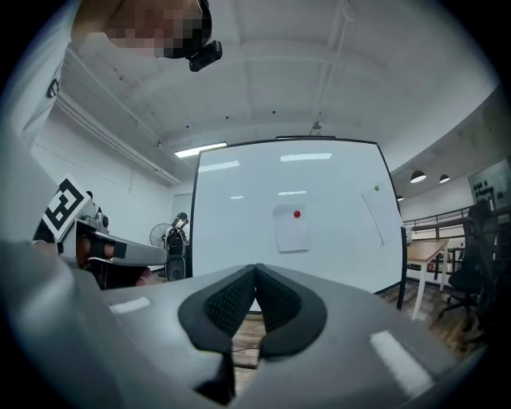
Estimate how far from the lens the sheet at x=291, y=229 is. Answer: Approximately 0.502 meters.
Is the sheet at x=291, y=229 small enough across to fit a 0.07 meters opening? Answer: No
What's the end-to-end length of the sheet at x=291, y=229? Answer: I make the sheet at x=291, y=229 about 0.209 meters.
